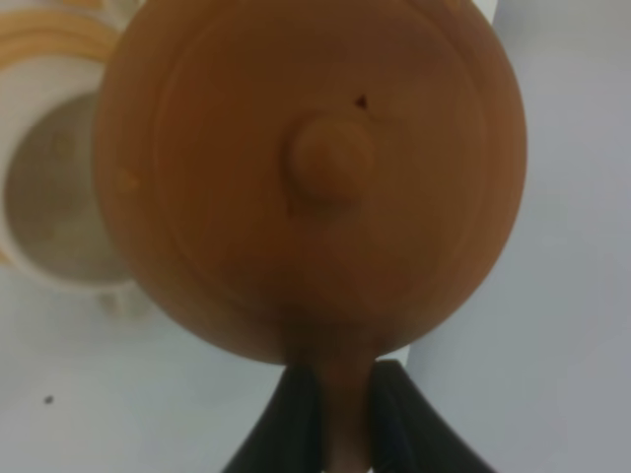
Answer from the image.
**Question:** Please report the distance between the lens and the cup near (59,196). A rough figure will do.
**Answer:** 160 millimetres.

**Question:** How far back from the lens is point (591,423)? A rough figure will do.
**Answer:** 308 millimetres.

**Question:** Tell me: point (102,272) or point (17,429), which is nearer the camera?
**Answer:** Point (102,272).

**Question:** How far off is point (548,351) from whoever took this picture? A rough figure will do.
**Answer:** 313 millimetres.

**Question:** Is point (43,308) nearer to the point the photo was taken from than point (464,413)?
**Answer:** Yep.

**Question:** What's the depth of point (55,190) in this frame? A rough figure will do.
**Answer:** 159 millimetres.

